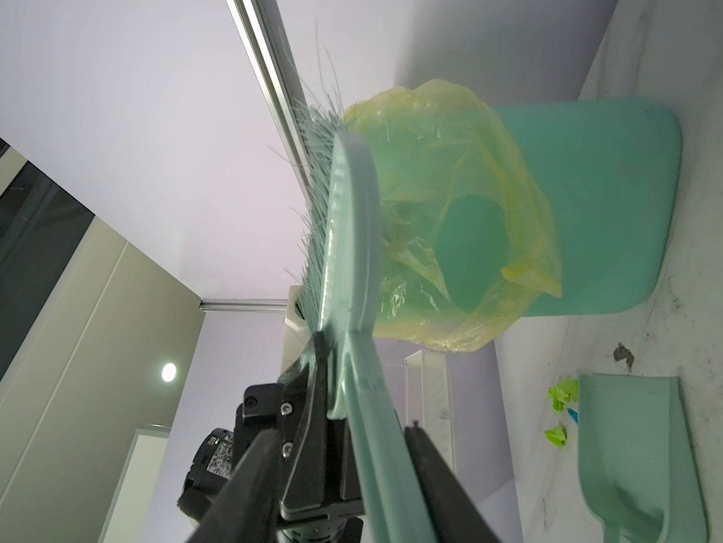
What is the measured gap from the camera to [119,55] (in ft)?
1.31

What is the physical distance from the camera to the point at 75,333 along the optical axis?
1612 mm

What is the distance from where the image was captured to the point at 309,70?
42.0 cm

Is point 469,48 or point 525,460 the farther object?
point 525,460

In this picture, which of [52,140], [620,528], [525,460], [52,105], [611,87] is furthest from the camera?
[525,460]

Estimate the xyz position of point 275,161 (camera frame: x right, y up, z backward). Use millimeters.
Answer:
(-151, 179, -543)

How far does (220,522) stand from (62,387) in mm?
2158

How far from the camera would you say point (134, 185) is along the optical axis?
2.007 ft

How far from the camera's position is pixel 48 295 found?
5.185ft

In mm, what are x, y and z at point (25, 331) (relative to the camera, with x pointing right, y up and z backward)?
(-1675, -278, -1487)

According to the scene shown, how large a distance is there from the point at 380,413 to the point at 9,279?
7.282 ft

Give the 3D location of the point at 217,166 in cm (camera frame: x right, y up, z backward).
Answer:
(-26.1, 17.7, -55.8)

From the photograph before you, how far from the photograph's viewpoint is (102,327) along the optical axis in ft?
5.67

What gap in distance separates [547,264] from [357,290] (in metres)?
0.20

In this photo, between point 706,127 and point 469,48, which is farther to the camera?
point 469,48

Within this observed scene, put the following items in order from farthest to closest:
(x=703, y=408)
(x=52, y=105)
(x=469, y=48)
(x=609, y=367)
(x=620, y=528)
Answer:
(x=52, y=105), (x=469, y=48), (x=609, y=367), (x=620, y=528), (x=703, y=408)

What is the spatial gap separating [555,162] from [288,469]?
0.27m

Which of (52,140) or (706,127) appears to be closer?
(706,127)

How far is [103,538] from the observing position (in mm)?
922

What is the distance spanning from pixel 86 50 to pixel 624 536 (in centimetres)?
77.3

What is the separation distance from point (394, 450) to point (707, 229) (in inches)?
11.58

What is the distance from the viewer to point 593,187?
0.867ft

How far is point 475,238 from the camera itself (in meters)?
0.26
